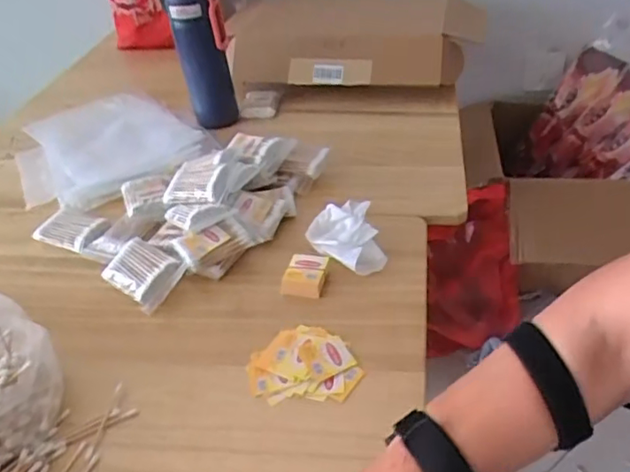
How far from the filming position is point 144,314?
0.604m

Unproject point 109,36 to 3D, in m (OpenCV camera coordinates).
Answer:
(-0.435, -0.424, 1.247)

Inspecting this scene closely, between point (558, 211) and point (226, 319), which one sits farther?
point (558, 211)

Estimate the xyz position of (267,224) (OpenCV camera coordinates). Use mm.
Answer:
(-55, -14, 674)

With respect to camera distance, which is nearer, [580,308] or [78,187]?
[580,308]

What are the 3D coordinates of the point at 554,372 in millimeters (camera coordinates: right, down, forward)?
(137, 78, 321)

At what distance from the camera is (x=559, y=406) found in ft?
1.065

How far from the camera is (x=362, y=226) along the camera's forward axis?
637 millimetres

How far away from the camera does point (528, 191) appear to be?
1.033m

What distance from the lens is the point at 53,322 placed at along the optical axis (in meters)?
0.606

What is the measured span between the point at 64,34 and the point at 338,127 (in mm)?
789

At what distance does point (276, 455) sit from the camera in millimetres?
463

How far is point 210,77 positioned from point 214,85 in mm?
15

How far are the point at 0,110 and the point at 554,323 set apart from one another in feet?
5.312

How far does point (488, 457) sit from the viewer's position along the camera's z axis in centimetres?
31.5

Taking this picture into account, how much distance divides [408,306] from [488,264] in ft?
2.096

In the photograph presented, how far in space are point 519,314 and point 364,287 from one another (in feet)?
2.389

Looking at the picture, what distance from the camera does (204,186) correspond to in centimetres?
67.9

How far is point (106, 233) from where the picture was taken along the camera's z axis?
0.688 metres

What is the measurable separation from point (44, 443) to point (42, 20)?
3.668 feet

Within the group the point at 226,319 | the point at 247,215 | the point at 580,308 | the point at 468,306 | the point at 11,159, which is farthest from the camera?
the point at 468,306

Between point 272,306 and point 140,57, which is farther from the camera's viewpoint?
point 140,57

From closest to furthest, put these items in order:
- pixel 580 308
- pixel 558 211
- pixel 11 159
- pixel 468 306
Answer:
pixel 580 308 < pixel 11 159 < pixel 558 211 < pixel 468 306
